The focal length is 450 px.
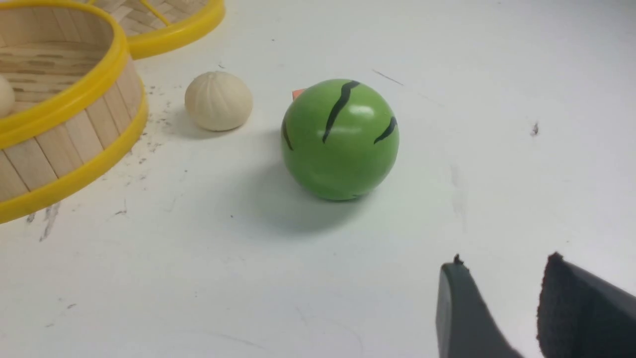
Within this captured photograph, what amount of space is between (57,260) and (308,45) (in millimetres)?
309

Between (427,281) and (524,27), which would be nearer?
(427,281)

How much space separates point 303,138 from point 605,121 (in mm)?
254

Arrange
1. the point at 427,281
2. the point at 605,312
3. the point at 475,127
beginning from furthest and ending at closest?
the point at 475,127, the point at 427,281, the point at 605,312

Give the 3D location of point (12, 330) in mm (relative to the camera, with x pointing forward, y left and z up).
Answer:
(242, 170, -77)

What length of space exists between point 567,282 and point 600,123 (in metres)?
0.314

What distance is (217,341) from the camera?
0.233 meters

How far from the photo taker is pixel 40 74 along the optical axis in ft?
1.275

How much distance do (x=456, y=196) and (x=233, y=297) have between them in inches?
6.26

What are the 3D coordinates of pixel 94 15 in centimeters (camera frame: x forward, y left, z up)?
(38.9, 20.0, 14.8)

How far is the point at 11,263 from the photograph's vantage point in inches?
10.88

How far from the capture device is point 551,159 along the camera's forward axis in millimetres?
327

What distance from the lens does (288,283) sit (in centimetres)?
25.8

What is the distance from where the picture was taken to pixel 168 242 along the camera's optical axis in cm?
28.3

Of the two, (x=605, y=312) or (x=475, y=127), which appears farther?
(x=475, y=127)

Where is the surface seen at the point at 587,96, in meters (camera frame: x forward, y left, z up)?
(0.383, -0.219, 0.076)

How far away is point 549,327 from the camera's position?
104 millimetres

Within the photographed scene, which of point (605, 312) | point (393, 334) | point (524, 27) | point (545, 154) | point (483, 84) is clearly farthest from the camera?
point (524, 27)

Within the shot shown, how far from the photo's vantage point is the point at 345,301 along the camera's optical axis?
0.249 meters

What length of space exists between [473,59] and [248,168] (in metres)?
0.250

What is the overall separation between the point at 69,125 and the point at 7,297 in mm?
111

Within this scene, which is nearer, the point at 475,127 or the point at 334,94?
the point at 334,94

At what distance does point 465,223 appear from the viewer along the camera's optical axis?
28.7 centimetres
